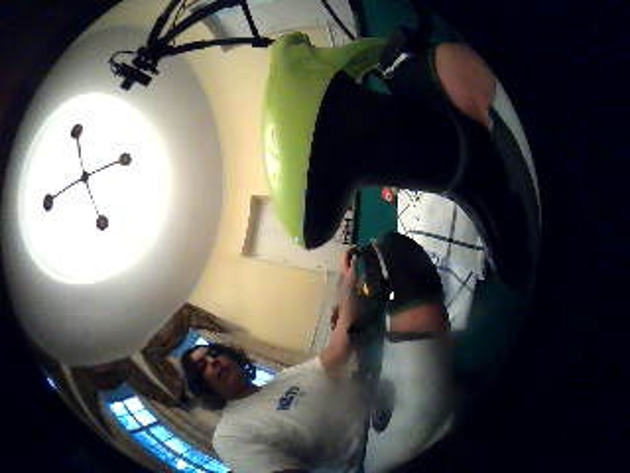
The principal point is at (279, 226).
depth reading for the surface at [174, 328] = 2.2 metres.
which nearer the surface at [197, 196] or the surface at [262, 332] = The surface at [262, 332].
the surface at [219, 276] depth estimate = 3.3 metres.
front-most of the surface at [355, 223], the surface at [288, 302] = The surface at [355, 223].
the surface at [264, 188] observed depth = 3.6 metres.
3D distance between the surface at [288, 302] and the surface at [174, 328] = 2.3 metres.
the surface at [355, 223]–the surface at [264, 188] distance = 2.9 metres.
